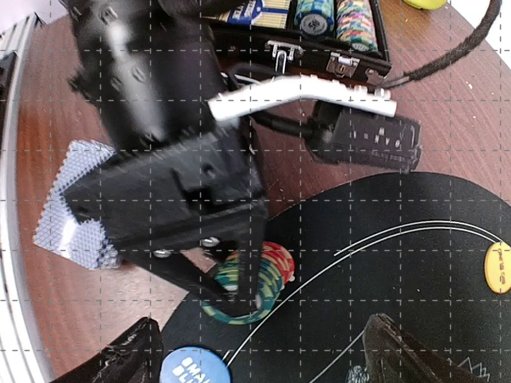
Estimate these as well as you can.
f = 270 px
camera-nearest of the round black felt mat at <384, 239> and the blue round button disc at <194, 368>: The blue round button disc.
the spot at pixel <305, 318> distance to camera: 16.8 centimeters.
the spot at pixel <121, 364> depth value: 6.1 centimeters.
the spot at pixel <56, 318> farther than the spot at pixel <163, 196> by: 8.0 centimeters.
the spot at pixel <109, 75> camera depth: 8.0 centimeters.
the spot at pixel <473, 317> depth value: 16.5 centimeters.
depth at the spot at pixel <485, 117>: 24.1 centimeters.
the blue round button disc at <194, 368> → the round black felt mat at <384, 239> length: 16.4 centimeters.
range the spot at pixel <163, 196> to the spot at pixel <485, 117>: 35.6 centimeters.
